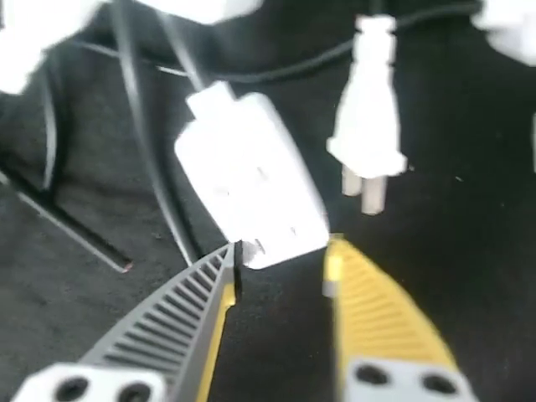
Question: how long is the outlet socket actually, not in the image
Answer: 5.9 cm.

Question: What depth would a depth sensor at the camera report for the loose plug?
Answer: 10.3 cm.

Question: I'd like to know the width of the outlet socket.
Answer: 3.4 cm.

